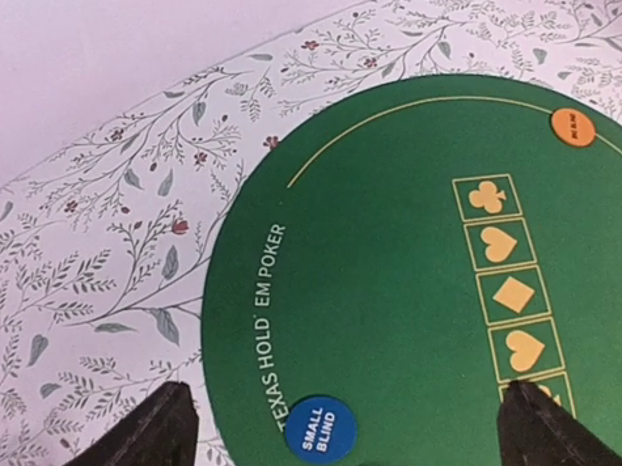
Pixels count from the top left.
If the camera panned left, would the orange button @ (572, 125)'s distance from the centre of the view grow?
Yes
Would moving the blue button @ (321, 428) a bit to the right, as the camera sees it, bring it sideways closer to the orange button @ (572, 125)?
Yes
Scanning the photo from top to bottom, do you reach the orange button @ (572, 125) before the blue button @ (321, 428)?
Yes
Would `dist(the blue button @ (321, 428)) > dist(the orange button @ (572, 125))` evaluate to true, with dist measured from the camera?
No
